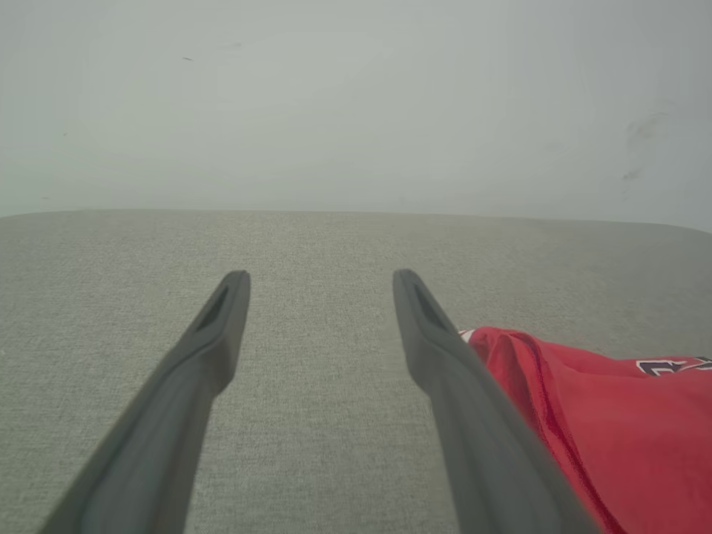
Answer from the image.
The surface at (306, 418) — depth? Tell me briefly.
Roughly 21.8 cm.
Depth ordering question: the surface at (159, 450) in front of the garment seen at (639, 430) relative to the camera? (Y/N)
Y
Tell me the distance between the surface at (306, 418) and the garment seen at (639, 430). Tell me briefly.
approx 17.5 cm
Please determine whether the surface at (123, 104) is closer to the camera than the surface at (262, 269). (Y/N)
N
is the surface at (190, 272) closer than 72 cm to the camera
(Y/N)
Y
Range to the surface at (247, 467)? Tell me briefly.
19.1 cm.
